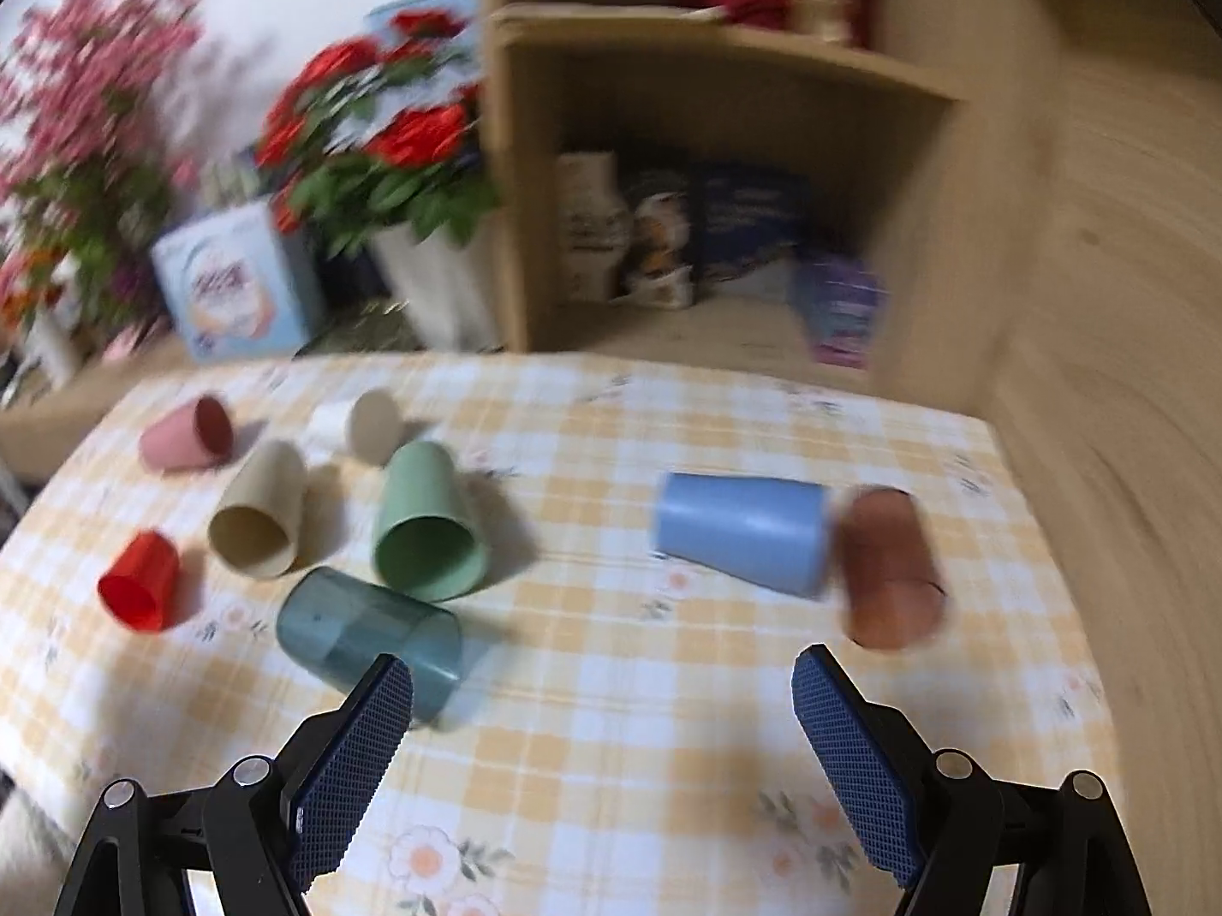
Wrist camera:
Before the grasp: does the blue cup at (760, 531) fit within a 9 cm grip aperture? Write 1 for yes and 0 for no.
1
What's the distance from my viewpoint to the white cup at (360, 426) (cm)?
39.9 cm.
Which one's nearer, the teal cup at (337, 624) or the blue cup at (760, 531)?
The teal cup.
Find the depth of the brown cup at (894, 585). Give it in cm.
26.7 cm.
